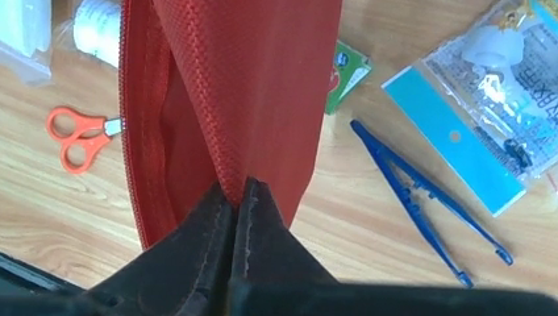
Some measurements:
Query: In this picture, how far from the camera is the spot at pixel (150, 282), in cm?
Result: 8.1 cm
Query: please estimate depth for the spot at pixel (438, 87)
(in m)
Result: 0.274 m
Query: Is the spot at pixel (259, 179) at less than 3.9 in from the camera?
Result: No
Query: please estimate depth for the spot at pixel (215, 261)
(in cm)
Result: 9.0 cm
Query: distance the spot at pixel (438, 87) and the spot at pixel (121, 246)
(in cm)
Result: 23.6 cm
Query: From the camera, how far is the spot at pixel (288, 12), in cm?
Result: 13.9 cm
